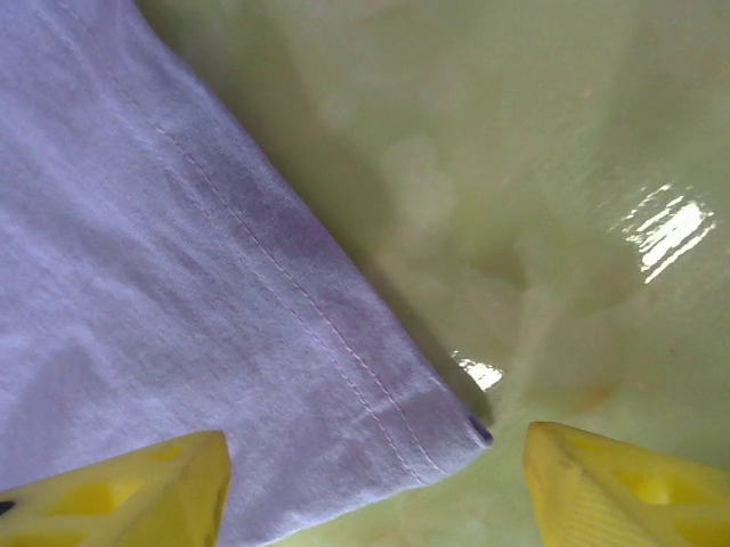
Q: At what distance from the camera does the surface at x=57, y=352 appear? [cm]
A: Its depth is about 13.6 cm.
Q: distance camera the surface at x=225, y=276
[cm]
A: Approximately 11.2 cm.
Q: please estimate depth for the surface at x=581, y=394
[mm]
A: Roughly 100 mm from the viewpoint.
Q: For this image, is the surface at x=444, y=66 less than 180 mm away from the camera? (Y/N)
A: Y
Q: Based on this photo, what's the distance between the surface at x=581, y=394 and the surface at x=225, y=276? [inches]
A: About 3.5 in, straight-line.
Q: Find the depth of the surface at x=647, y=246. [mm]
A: Somewhere near 87 mm.
